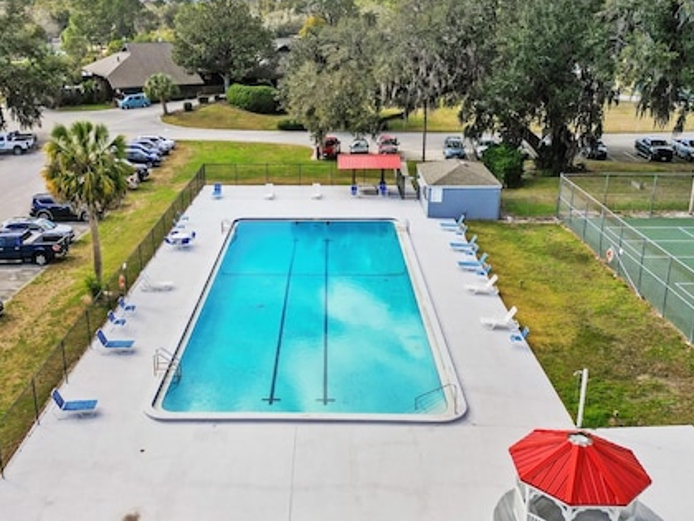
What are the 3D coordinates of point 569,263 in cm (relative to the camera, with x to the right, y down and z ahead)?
(848, 12, 2803)

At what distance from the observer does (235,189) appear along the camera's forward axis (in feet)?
127

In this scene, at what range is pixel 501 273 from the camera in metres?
27.0

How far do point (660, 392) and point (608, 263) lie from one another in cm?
976

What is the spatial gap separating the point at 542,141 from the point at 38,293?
2968 centimetres

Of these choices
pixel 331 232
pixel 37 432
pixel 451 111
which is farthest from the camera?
pixel 451 111

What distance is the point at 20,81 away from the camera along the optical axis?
50.1 meters

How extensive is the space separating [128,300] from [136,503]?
35.1 feet

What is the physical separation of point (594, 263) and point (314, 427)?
15.6 meters

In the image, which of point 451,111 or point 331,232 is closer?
point 331,232

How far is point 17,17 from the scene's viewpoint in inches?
2022

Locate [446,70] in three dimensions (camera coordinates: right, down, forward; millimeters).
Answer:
(5774, -11047, 42061)

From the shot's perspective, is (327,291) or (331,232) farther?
(331,232)

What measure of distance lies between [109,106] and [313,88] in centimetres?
3699

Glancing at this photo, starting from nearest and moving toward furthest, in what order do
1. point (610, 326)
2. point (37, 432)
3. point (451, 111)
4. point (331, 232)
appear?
point (37, 432), point (610, 326), point (331, 232), point (451, 111)

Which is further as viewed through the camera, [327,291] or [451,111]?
[451,111]

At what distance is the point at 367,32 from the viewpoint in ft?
177

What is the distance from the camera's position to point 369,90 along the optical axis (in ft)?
137

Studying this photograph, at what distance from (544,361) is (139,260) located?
1480cm

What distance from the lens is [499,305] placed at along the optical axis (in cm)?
2353

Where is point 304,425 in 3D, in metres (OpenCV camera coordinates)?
(-0.99, 3.83, 16.69)

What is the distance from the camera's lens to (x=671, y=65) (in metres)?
37.7

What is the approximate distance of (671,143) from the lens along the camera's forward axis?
49099 mm
